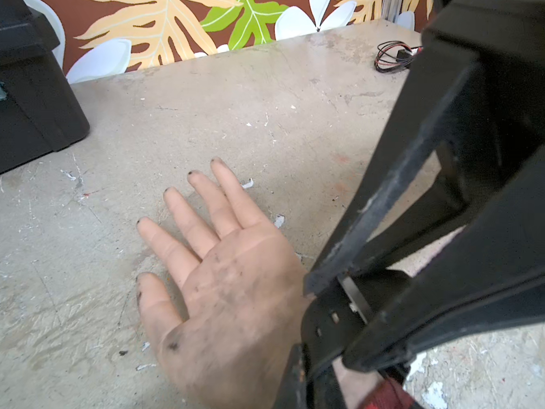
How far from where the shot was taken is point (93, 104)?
41.2 cm

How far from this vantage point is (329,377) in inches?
2.97

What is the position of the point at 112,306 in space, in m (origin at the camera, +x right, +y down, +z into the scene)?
(-0.113, 0.069, 0.216)

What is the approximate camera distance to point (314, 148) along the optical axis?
0.32 meters

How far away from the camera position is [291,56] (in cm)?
51.0

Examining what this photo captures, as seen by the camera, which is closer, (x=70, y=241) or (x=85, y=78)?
(x=70, y=241)

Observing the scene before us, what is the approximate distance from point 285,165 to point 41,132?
253 millimetres

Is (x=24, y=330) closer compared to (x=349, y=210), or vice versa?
(x=349, y=210)

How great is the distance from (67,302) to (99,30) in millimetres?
423

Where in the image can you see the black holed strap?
(329, 321)

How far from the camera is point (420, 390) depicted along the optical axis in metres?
0.16

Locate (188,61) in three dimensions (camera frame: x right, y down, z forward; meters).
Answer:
(-0.141, -0.234, 0.503)

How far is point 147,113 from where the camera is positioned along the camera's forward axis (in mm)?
392

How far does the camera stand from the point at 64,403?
17.9cm

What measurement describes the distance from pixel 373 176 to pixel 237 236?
110 mm

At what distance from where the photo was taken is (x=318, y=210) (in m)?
0.26

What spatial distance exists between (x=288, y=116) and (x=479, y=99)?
1.047 feet

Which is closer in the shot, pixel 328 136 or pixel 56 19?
pixel 328 136
